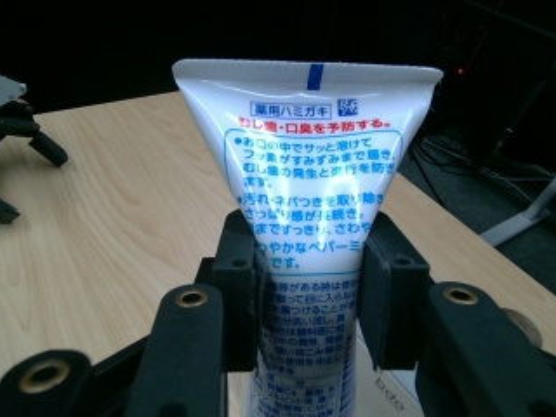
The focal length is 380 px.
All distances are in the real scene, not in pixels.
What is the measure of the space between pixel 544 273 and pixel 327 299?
171.4 cm

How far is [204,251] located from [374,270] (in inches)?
12.80

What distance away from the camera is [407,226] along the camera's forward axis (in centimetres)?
46.9

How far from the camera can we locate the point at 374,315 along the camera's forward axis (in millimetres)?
79

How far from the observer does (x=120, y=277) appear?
1.146 ft

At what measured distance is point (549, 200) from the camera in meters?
1.548

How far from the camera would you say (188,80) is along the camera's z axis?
0.278 feet

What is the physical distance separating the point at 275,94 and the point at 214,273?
1.64 inches

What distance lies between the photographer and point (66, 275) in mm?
341

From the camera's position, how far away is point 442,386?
0.066 metres

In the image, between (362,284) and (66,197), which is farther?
(66,197)

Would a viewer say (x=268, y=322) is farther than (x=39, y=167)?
No

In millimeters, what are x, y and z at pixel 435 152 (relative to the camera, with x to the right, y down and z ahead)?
(803, -289, 1932)

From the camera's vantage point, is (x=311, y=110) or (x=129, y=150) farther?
(x=129, y=150)

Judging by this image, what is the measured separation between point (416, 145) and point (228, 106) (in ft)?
6.605

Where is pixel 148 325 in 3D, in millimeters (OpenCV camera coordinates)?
(-110, 100, 320)

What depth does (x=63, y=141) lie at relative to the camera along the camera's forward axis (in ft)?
1.553

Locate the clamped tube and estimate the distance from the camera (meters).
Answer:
(310, 183), 0.083 meters
